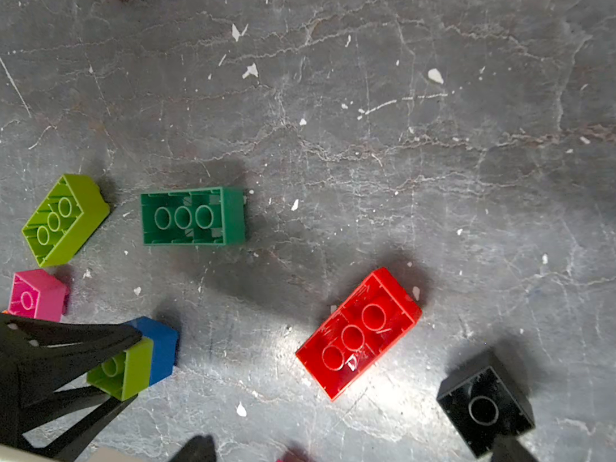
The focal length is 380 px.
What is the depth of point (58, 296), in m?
0.299
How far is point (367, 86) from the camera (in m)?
0.209
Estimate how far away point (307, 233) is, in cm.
23.0
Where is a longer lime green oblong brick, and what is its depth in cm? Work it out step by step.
Position in the image: (71, 211)
Edges: (34, 256), (95, 183)
Size in the image = sqrt((95 - 34)^2 + (256 - 183)^2) = 95 px
Physical size ≈ 7.3 cm
Distance from the camera = focal length * physical size / size in the image = 380 * 7.3 / 95 = 29.2 cm
